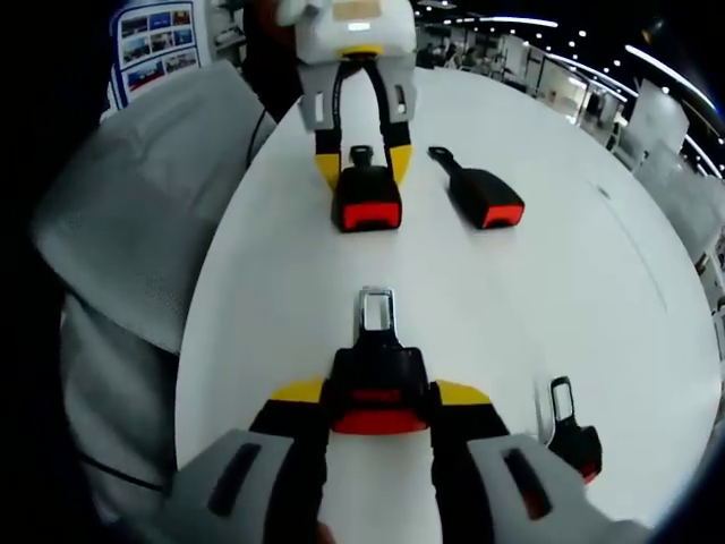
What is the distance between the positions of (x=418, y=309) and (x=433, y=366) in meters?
0.039

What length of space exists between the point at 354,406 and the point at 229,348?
0.099m

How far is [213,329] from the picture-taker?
0.147m

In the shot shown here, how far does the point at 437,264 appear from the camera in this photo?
0.176 meters

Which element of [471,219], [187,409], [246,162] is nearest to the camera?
[187,409]

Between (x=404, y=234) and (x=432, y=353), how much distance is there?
99 mm

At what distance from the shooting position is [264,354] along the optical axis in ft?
0.455

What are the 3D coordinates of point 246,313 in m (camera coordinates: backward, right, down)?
(-0.155, -0.089, 0.026)

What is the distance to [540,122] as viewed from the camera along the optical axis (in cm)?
46.6

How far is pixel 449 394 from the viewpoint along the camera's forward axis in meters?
0.087

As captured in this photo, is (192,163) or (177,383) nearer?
(177,383)

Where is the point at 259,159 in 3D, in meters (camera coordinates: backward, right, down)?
(-0.284, -0.156, -0.167)

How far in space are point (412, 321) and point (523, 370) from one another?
86 mm

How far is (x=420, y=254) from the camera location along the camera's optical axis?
0.181 m

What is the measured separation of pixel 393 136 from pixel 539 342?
0.200 metres

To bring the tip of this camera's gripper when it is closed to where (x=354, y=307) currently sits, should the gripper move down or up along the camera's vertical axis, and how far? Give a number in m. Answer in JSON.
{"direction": "up", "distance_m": 0.042}

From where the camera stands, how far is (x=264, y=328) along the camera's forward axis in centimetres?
14.9

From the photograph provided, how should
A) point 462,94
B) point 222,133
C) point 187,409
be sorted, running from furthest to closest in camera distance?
point 462,94 → point 222,133 → point 187,409

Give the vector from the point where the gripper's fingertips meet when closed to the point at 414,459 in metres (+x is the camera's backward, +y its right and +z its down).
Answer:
(0.022, 0.020, 0.039)

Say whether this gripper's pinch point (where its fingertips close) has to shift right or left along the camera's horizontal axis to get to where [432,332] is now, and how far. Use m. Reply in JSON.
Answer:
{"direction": "right", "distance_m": 0.036}

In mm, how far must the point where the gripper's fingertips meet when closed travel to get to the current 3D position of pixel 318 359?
39

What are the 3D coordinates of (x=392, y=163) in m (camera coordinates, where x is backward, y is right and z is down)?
(-0.193, 0.020, -0.100)

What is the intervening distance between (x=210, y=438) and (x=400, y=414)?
0.411 ft

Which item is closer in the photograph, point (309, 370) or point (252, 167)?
point (309, 370)

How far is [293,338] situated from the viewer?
5.73 inches

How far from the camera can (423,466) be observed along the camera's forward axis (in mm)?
100

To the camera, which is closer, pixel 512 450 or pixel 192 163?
pixel 512 450
